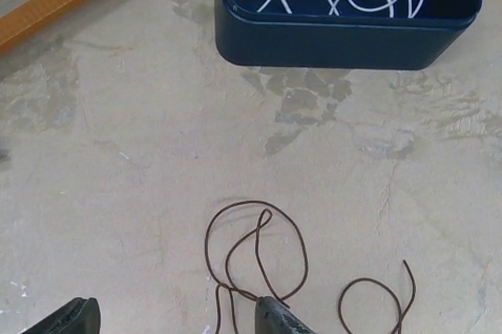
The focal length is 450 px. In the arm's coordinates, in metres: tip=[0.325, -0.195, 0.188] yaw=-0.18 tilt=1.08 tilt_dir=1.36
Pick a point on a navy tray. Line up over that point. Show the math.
Navy tray: at (357, 40)
Going straight down, the gripper lands at: (170, 328)
Gap right in the picture ≈ 0.132 m
Gap up in the picture ≈ 0.202 m
Picture right, in the arm's axes = (cos(yaw), sin(yaw)) = (cos(-0.18), sin(-0.18)) = (0.984, -0.179)
Picture up, in the arm's axes = (-sin(yaw), cos(yaw)) = (0.179, 0.984)
Move = gap right × picture right + gap up × picture up = 0.132 × (0.984, -0.179) + 0.202 × (0.179, 0.984) = (0.166, 0.175) m
Goal = tip + move = (0.325, -0.195) + (0.166, 0.175) = (0.491, -0.020) m
Distance to move = √(0.166² + 0.175²) = 0.241 m
Lined up before the move (within 0.02 m)? 0.241 ≥ 0.02, so no
